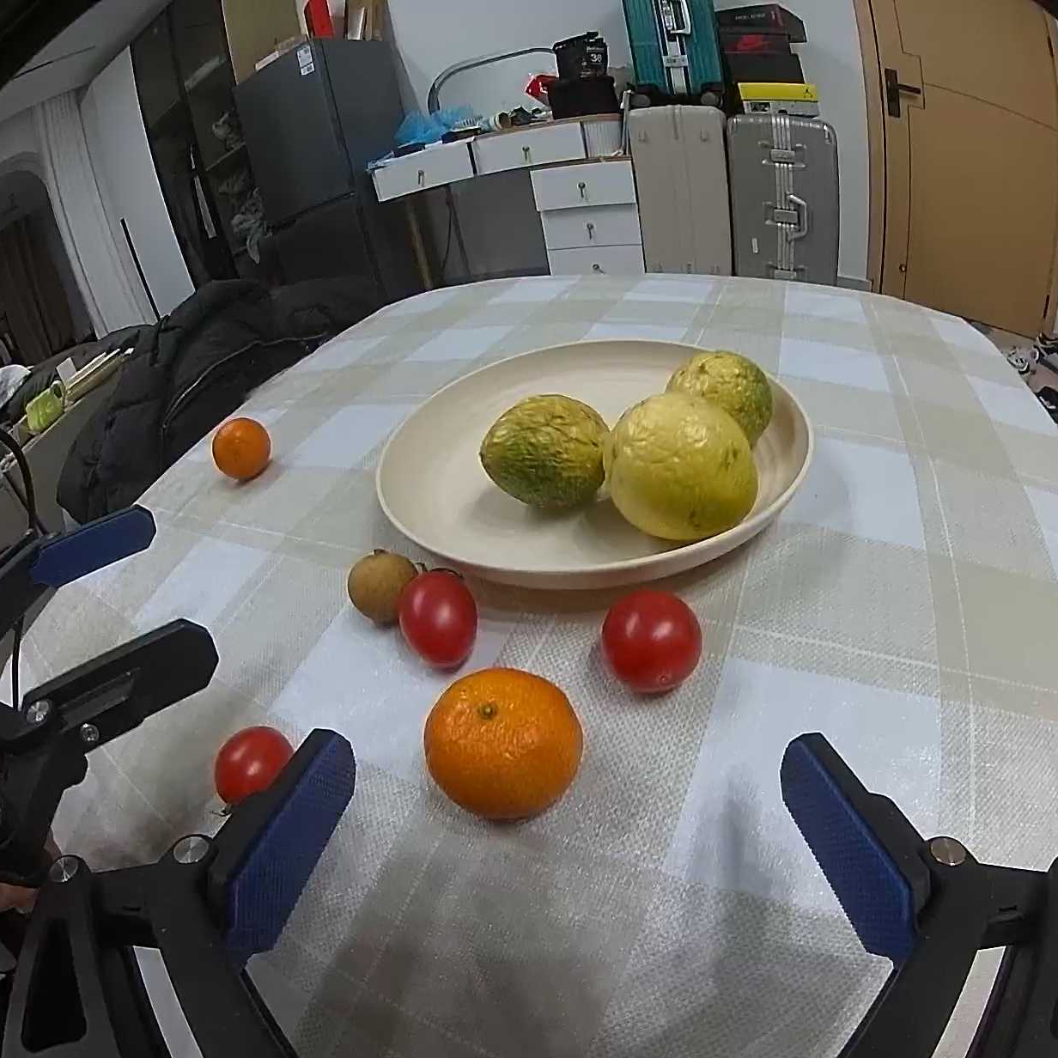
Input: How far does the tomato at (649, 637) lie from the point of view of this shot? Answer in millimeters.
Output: I'd estimate 146 mm.
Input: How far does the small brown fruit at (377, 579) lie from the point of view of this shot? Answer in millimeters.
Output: I'd estimate 183 mm.
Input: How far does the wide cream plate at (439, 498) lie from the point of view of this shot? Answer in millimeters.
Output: I'd estimate 240 mm.
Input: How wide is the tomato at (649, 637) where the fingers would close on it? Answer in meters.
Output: Just about 0.029 m.
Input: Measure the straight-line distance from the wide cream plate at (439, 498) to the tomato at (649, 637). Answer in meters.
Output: Close to 0.137 m.
